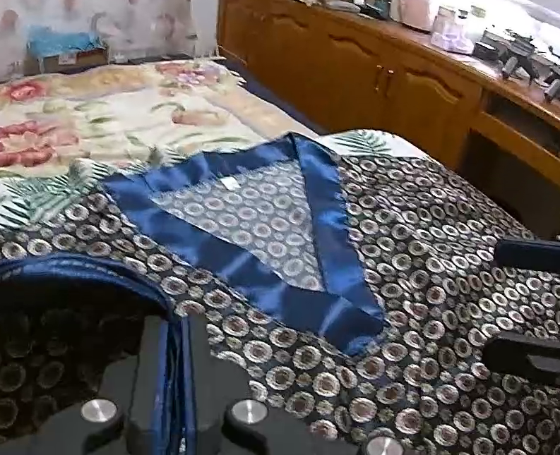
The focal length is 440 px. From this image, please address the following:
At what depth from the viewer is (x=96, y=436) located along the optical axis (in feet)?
0.22

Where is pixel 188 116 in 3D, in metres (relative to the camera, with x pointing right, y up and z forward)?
(-0.242, 0.305, 1.137)

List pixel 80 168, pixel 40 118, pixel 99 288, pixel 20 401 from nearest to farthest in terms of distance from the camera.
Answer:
pixel 99 288 < pixel 20 401 < pixel 80 168 < pixel 40 118

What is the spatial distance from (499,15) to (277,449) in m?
1.93

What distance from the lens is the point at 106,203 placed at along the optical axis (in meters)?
0.31

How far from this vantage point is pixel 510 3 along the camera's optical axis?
4.740ft

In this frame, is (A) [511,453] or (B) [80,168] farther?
(B) [80,168]

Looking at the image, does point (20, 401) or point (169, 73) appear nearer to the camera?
point (20, 401)

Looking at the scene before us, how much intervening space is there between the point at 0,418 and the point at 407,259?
0.31 m

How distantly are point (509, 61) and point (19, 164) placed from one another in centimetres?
149.4

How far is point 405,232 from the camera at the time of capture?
0.38 m

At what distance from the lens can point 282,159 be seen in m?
0.45

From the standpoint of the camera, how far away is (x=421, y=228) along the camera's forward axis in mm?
400

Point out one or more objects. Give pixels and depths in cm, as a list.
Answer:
- wooden cabinet (394,76): 148.9 cm
- floral quilt (111,113): 108.0 cm

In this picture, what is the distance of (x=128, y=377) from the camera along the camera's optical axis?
0.276ft

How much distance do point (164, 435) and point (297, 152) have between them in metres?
0.40

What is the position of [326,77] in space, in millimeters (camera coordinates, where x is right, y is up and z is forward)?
(215, 619, 1747)

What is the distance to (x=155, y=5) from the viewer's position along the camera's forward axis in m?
1.87
